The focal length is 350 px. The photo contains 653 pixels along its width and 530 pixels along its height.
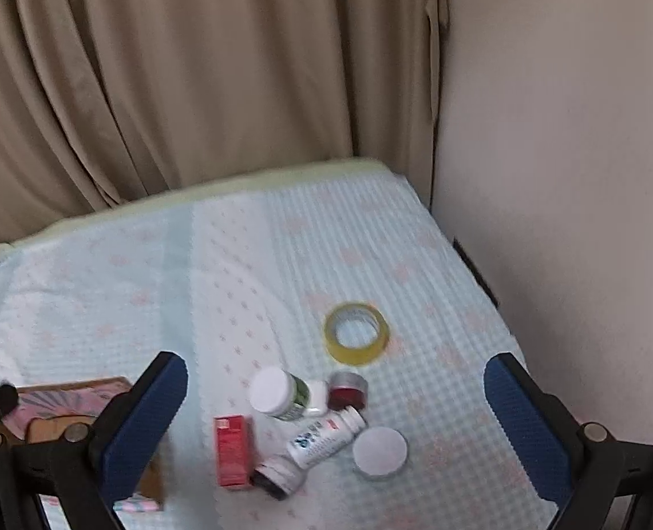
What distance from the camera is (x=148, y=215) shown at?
0.823 metres

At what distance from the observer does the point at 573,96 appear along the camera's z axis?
1.327 feet

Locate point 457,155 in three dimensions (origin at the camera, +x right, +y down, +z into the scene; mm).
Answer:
(340, -283, 834)

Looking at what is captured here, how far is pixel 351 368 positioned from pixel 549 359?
432mm

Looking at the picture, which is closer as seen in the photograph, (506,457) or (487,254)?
(506,457)

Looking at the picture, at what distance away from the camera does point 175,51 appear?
2.148 feet

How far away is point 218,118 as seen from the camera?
823 millimetres

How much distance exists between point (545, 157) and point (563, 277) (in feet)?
0.731

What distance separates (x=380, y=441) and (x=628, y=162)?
51.8 centimetres

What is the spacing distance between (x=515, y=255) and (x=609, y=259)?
26.5 cm

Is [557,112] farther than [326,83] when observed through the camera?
No

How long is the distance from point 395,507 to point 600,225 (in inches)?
20.18

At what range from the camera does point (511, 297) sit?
0.725 m

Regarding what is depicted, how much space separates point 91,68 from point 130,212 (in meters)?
0.419

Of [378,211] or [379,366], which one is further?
[378,211]

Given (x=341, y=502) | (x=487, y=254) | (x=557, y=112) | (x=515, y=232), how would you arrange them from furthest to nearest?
(x=487, y=254)
(x=515, y=232)
(x=557, y=112)
(x=341, y=502)

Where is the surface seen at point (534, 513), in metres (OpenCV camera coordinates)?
(0.280, 0.346, 0.325)

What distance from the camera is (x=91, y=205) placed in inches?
34.86

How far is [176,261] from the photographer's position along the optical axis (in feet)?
2.326

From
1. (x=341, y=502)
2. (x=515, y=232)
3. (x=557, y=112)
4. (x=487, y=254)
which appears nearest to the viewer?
(x=341, y=502)

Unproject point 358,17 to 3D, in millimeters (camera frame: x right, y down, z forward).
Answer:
(76, -613, 708)

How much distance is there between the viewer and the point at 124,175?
91.9 centimetres

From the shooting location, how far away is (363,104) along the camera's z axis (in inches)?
35.05
